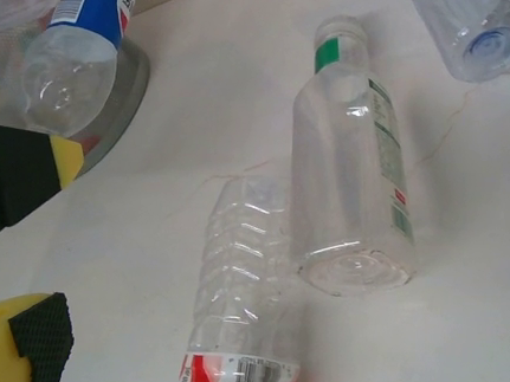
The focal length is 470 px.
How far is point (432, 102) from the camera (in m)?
0.320
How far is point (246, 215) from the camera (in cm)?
28.6
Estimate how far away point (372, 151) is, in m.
0.261
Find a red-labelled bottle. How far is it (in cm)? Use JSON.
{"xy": [239, 367], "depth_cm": 23.7}
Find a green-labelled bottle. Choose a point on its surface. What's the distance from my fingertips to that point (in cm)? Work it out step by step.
Where the fingertips would meet: pixel (296, 319), depth ≈ 9.4 cm
Green-labelled bottle: pixel (346, 166), depth ≈ 25.8 cm
Forward = object depth − fingertip depth = 25.8 − 9.4 = 16.4 cm
Right of the fingertips ≈ 3.0 cm
Down from the fingertips ≈ -2.7 cm
Distance = √(forward² + right² + down²) = √(16.4² + 3.0² + (-2.7)²) = 16.9 cm
